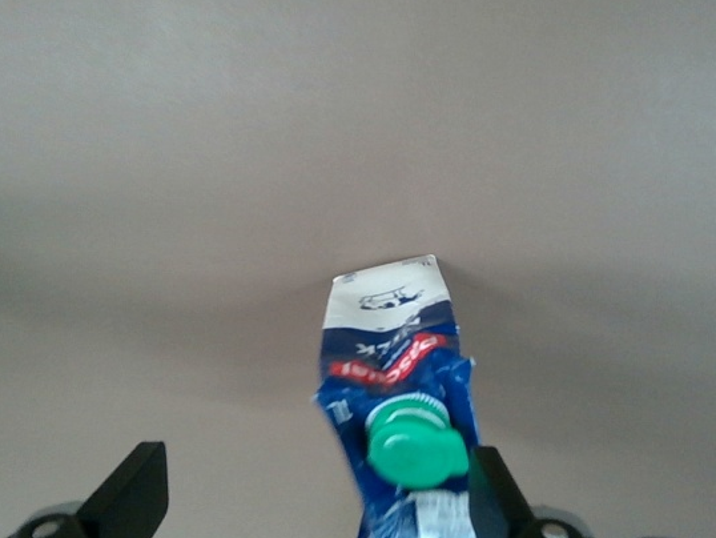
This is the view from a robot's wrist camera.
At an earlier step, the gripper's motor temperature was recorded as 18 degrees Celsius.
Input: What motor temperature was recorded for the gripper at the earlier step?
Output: The recorded motor temperature was 18 degrees Celsius.
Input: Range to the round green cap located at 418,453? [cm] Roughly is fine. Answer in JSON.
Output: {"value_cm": 18}
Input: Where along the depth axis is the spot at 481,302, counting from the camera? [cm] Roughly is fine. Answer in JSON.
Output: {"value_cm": 37}
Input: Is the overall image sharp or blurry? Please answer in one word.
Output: Blurry
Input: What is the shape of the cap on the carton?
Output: The cap is round.
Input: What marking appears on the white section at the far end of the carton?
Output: A small dark line drawing is printed on the white section.
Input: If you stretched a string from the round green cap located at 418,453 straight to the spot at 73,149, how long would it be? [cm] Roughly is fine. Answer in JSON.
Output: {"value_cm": 33}
